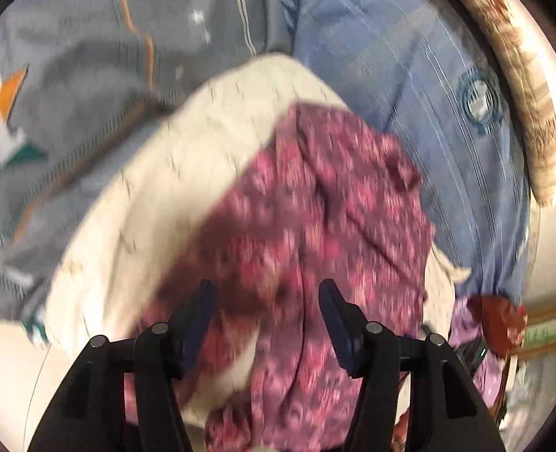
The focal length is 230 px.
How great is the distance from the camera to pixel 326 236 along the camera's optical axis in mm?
229

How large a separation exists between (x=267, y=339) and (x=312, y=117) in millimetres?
258

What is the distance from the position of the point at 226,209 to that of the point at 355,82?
30.0cm

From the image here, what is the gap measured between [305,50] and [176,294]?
0.374 meters

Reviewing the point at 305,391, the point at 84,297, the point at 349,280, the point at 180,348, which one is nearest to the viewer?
the point at 180,348

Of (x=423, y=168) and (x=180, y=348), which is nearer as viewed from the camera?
(x=180, y=348)

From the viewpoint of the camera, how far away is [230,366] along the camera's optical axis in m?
0.145

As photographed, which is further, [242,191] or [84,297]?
[242,191]

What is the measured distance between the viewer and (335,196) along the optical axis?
24.8cm

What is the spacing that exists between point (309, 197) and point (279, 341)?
14.2cm

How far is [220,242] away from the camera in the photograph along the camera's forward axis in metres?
0.164

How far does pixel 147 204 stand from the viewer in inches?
5.47

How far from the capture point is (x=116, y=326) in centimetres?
11.1

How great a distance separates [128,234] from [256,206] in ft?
0.341

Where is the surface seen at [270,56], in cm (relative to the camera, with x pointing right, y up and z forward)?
(-0.9, 25.1, 26.6)

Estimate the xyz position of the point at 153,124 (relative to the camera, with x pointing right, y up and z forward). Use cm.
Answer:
(-10.2, 8.5, 15.3)

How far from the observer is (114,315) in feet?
0.379

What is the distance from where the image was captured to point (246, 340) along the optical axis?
157 mm

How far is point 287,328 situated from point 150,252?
0.398ft

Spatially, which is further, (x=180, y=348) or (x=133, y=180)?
(x=133, y=180)

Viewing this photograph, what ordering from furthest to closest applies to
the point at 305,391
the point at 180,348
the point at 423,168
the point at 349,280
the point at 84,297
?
1. the point at 423,168
2. the point at 349,280
3. the point at 305,391
4. the point at 84,297
5. the point at 180,348

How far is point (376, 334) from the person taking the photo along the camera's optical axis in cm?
6.9

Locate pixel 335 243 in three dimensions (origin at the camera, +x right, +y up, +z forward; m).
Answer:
(0.061, -0.019, 0.234)
